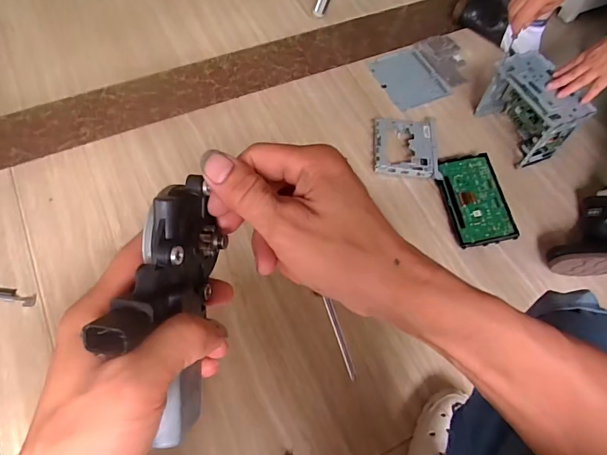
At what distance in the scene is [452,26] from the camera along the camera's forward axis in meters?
1.104

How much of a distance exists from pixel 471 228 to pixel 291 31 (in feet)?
2.290

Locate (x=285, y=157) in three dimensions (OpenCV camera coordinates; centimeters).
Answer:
(-1.0, -3.9, 23.3)

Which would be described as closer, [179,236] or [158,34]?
[179,236]

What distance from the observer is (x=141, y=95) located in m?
0.967

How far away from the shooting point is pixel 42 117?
92.3 centimetres

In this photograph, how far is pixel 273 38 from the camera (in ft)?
3.580

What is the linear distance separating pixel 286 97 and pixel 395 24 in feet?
1.292

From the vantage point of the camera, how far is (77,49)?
3.357ft

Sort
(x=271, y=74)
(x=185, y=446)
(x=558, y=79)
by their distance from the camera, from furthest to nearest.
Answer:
(x=271, y=74)
(x=558, y=79)
(x=185, y=446)

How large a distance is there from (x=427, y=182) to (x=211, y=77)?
0.566 m

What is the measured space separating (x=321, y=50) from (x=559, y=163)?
24.67 inches

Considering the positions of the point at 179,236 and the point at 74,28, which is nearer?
the point at 179,236

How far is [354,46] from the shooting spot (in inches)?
42.37

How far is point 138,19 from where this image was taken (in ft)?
3.575

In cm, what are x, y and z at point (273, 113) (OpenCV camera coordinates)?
(-7.0, -26.2, 95.3)

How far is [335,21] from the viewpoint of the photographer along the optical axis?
1126 millimetres

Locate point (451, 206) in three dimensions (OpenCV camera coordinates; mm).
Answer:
(305, -43, 856)

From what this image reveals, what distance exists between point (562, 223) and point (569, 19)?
62.6 cm

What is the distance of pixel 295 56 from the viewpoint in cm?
104.9

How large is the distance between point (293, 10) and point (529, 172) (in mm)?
747

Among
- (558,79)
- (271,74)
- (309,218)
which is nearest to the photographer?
(309,218)

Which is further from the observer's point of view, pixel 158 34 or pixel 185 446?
pixel 158 34
